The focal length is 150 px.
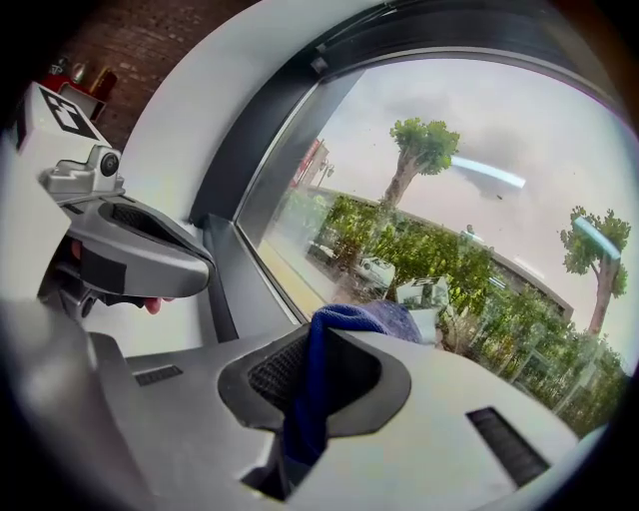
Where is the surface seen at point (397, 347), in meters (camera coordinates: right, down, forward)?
(0.039, 0.048, 0.066)

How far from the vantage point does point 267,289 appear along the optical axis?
0.693ft

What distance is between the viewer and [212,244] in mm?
237

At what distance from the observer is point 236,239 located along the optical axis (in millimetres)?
318

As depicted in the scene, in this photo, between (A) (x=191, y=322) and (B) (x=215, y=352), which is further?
(A) (x=191, y=322)

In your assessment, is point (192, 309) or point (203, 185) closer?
point (192, 309)

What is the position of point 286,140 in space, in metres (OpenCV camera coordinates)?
(-0.107, -0.339, 0.379)

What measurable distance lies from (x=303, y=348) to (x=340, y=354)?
25mm

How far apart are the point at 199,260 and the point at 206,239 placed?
0.942ft

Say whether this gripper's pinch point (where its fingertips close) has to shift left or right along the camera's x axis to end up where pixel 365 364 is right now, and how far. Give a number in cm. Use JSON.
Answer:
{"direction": "right", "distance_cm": 2.9}

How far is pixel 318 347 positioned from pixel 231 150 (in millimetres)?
465

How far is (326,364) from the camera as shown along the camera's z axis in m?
0.091

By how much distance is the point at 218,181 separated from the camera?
33.1 cm

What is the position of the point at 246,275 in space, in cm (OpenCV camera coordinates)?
(-11.6, 3.3, 21.4)

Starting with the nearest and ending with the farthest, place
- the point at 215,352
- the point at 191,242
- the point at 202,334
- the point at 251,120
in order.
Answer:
the point at 215,352
the point at 191,242
the point at 202,334
the point at 251,120

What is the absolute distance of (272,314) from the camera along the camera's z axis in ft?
0.558

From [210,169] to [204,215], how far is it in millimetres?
125

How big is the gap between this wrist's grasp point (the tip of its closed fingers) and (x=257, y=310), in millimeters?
88

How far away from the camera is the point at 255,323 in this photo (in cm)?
14.2

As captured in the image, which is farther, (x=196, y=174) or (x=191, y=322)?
(x=196, y=174)

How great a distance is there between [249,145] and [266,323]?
1.430ft

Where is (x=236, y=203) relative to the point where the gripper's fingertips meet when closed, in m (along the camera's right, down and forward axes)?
(-0.241, -0.201, 0.281)

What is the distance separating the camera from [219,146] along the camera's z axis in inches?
12.22

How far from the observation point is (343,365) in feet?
0.260

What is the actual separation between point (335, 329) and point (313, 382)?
46 mm

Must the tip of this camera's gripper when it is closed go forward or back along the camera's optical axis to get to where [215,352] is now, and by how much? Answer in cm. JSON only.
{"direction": "back", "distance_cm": 5.3}

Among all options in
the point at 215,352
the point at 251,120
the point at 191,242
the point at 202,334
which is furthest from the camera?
the point at 251,120
